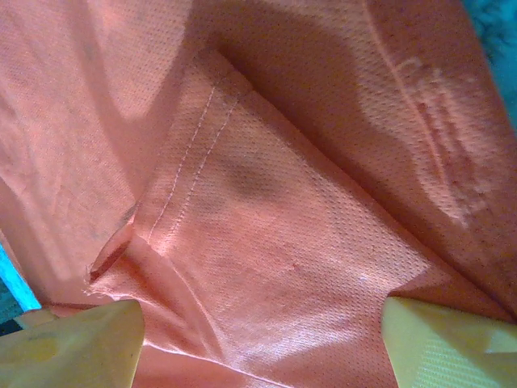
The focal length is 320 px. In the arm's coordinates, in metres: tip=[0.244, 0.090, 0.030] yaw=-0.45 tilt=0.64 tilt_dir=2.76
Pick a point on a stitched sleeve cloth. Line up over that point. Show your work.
Stitched sleeve cloth: at (266, 234)
Where the gripper would land: (290, 285)
Gap right in the picture ≈ -0.009 m
Gap up in the picture ≈ 0.017 m
Picture right, in the arm's axes = (cos(yaw), sin(yaw)) = (cos(-0.45), sin(-0.45)) = (0.900, -0.435)
Picture up, in the arm's axes = (-sin(yaw), cos(yaw)) = (0.435, 0.900)
Move = gap right × picture right + gap up × picture up = -0.009 × (0.900, -0.435) + 0.017 × (0.435, 0.900) = (-0.001, 0.019) m
Goal = tip + move = (0.244, 0.090) + (-0.001, 0.019) = (0.243, 0.109) m
Length of the move = √((-0.001)² + 0.019²) = 0.019 m
Lined up before the move (within 0.02 m)? 0.019 < 0.02, so yes
